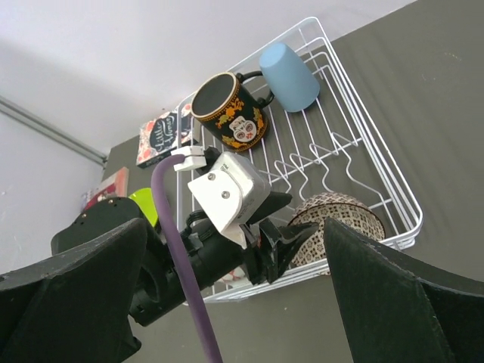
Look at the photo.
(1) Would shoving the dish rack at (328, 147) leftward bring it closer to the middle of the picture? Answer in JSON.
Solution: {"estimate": "yes"}
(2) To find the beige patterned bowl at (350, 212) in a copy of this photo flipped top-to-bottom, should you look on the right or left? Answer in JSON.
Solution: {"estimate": "right"}
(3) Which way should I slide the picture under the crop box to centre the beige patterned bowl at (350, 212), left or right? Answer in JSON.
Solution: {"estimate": "left"}
